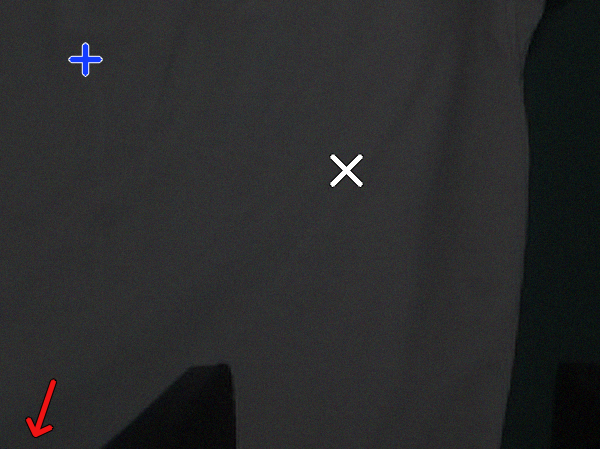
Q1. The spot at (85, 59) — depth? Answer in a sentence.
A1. From the look of it, the spot at (85, 59) is 0.33 metres from the camera.

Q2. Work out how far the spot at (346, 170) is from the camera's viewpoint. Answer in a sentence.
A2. Measured from the camera, the spot at (346, 170) is 0.29 metres away.

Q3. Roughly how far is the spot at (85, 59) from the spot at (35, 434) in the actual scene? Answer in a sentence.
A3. The distance separating the spot at (85, 59) and the spot at (35, 434) is roughly 0.14 metres.

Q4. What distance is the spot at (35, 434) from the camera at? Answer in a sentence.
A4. From the look of it, the spot at (35, 434) is 0.28 metres from the camera.

